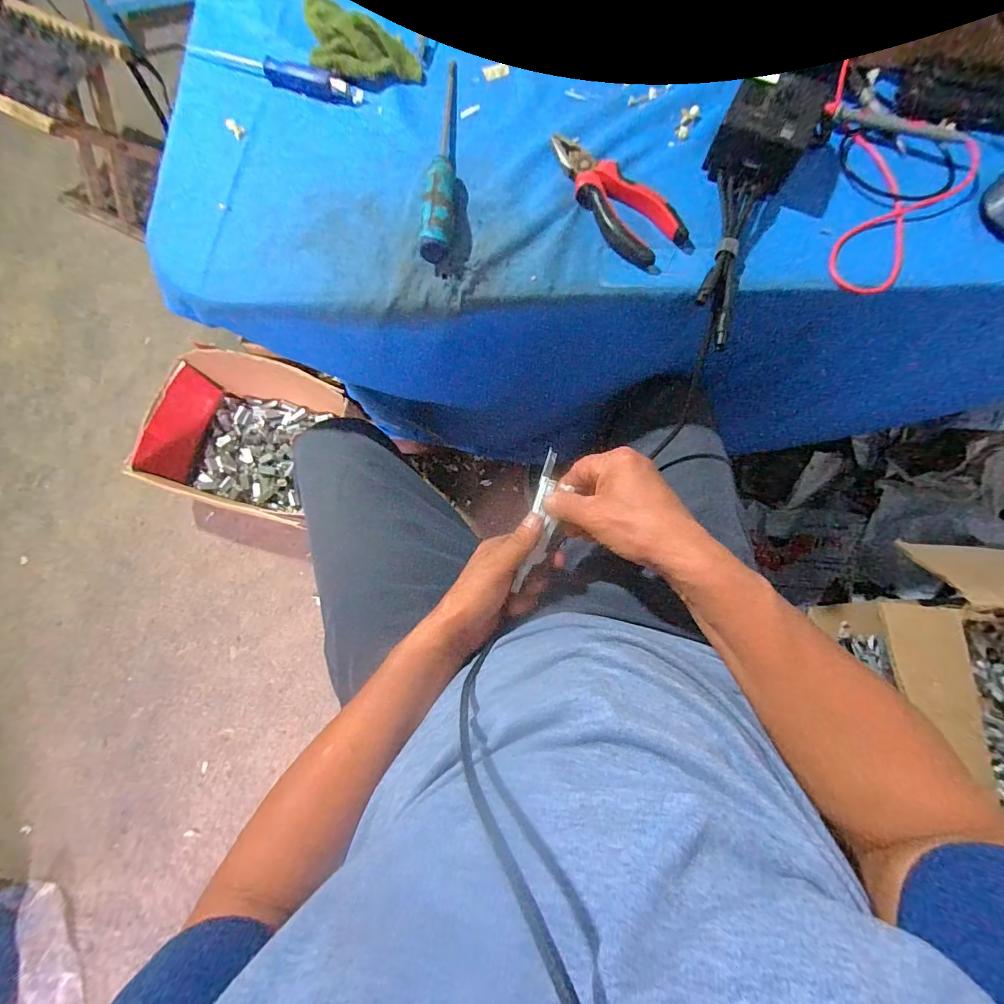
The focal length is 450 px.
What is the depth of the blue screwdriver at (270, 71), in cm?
45.0
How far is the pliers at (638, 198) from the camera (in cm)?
40.1
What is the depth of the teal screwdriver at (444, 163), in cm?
41.5
